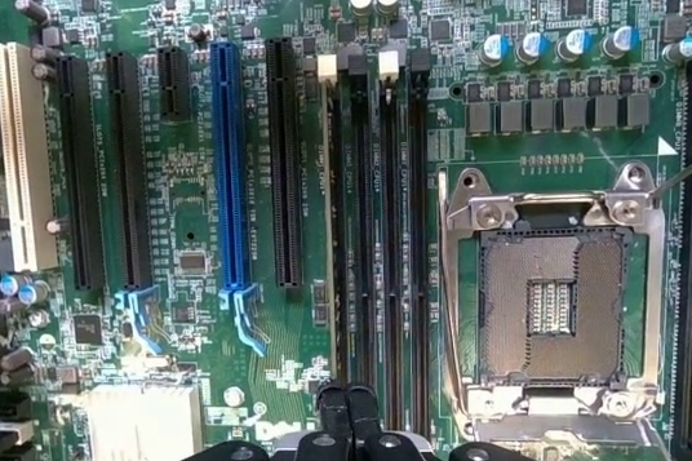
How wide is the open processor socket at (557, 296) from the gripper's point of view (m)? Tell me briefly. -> The breadth of the open processor socket at (557, 296) is about 0.077m.
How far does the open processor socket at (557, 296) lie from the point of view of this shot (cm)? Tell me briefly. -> In this image, the depth of the open processor socket at (557, 296) is roughly 18.4cm.
